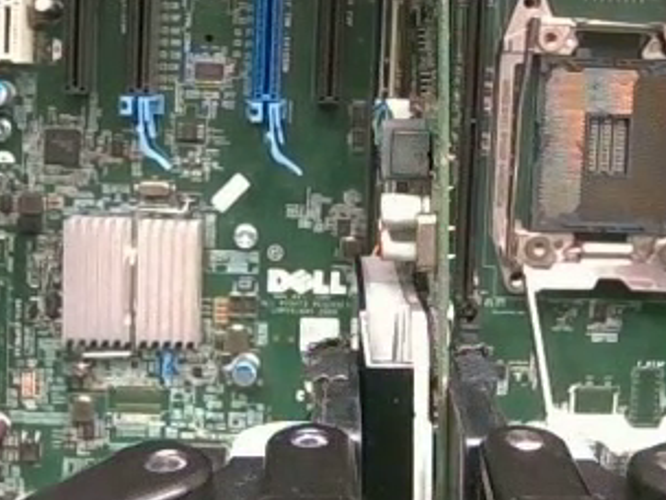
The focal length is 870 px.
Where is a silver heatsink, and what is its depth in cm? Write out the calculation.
Position in the image: (130, 268)
Endpoints: (62, 281), (200, 281)
Apparent size = 200 - 62 = 138 px
Physical size ≈ 4.4 cm
Depth = focal length × physical size / apparent size = 870 × 4.4 / 138 = 27.7 cm
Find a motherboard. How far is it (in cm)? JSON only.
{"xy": [237, 101], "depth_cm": 28.7}
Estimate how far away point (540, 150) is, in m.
0.290
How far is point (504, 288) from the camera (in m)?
0.295
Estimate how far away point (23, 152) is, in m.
0.283
